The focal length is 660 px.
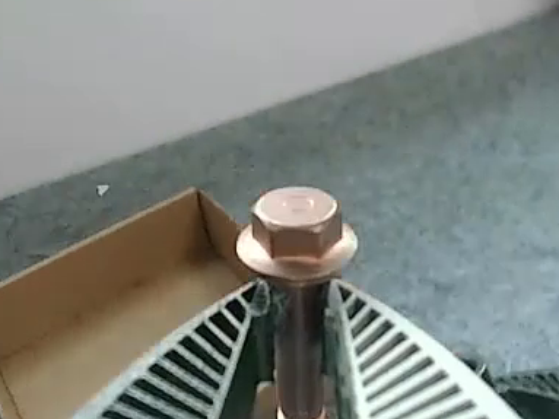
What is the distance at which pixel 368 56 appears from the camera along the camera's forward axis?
0.576 meters

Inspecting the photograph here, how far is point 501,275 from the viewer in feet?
1.339

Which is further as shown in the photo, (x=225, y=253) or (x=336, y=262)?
(x=225, y=253)

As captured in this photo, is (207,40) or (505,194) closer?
(505,194)

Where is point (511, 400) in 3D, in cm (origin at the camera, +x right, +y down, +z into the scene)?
(7.6, 6.2, 21.3)

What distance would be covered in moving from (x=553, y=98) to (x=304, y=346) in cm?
48.3

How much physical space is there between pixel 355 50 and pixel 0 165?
298mm

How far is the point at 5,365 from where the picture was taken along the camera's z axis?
1.274 feet

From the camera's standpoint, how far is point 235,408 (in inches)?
4.22

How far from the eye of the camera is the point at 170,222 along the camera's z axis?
41.5cm

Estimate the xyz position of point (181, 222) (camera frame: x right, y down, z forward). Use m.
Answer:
(-0.062, 0.008, 0.420)

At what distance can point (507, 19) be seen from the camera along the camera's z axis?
62.0cm

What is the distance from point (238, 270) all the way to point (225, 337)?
0.304m

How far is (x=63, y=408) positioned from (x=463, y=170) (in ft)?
1.020

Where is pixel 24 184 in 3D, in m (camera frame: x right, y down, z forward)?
(-0.193, -0.019, 0.509)

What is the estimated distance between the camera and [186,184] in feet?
1.635

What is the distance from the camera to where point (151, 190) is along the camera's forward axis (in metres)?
0.497

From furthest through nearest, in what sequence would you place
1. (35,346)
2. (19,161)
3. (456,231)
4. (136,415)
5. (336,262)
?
(19,161)
(456,231)
(35,346)
(336,262)
(136,415)

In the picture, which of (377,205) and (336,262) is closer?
(336,262)

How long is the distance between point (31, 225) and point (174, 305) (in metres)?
0.141

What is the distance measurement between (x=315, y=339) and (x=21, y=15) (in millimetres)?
388

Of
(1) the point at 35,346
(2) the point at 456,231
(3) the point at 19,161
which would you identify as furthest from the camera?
(3) the point at 19,161

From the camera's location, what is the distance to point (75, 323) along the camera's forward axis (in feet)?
1.333
